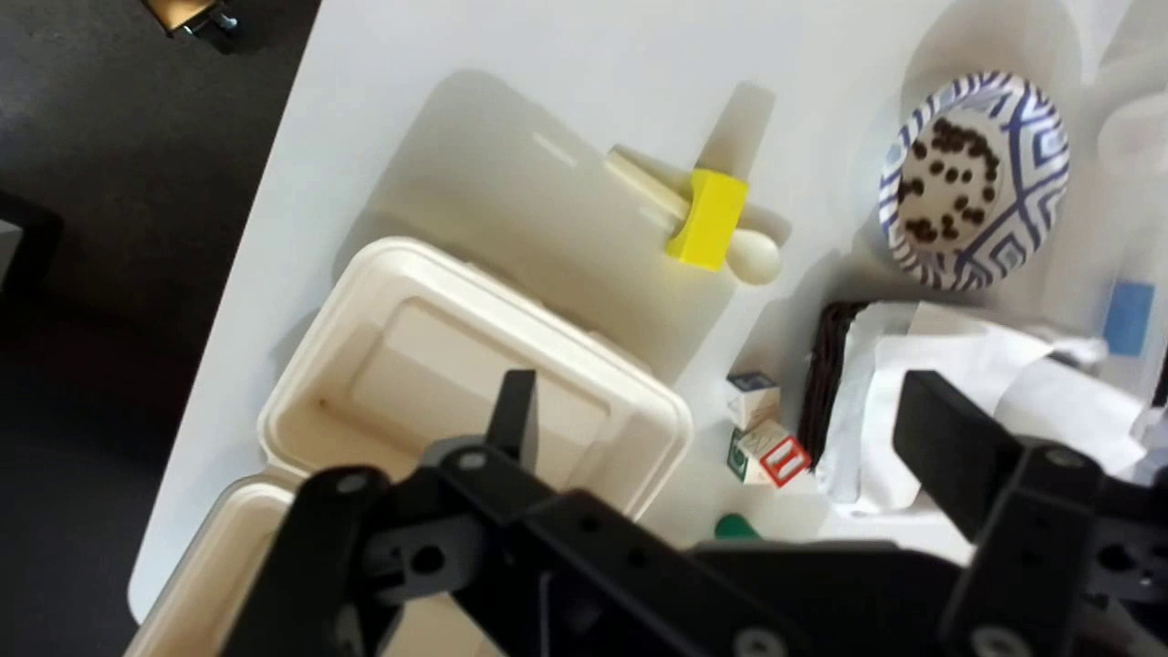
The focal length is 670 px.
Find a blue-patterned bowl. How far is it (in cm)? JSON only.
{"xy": [1031, 173], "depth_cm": 49.0}
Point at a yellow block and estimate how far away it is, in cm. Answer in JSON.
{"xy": [710, 220], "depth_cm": 42.5}
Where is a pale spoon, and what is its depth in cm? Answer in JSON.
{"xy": [753, 257], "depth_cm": 46.8}
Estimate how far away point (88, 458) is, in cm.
67.2
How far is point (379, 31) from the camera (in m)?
0.382
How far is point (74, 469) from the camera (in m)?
0.665
